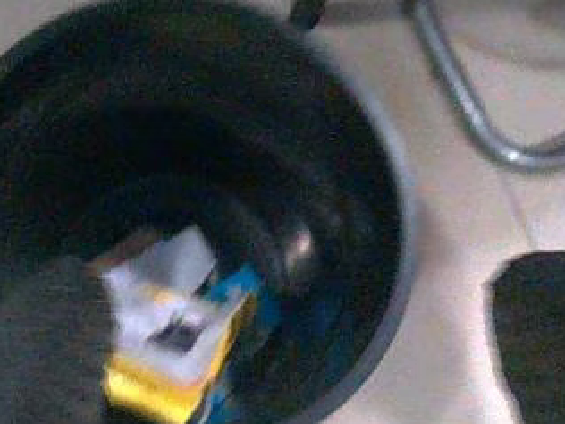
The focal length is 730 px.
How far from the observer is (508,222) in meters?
0.675

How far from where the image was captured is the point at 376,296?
0.415 metres

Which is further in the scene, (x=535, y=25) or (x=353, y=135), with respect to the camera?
(x=535, y=25)

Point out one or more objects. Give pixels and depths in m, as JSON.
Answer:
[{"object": "yellow wrapper", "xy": [170, 353], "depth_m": 0.471}]

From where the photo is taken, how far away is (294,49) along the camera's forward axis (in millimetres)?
408

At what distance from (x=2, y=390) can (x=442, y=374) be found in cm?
59.6

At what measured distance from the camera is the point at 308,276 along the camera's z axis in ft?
1.802

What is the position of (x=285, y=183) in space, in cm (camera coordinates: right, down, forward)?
(0.2, -2.0, 53.9)

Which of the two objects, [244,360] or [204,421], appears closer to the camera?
[204,421]

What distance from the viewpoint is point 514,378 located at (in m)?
0.094

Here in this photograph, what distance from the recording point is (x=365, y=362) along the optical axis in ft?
1.263

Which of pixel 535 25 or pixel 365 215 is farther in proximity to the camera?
pixel 535 25

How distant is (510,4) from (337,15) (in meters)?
0.179

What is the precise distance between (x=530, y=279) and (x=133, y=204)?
519mm

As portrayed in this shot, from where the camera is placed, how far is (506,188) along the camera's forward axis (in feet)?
2.238

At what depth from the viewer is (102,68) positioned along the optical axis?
422mm

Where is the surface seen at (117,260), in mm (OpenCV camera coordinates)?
(-133, 40, 577)
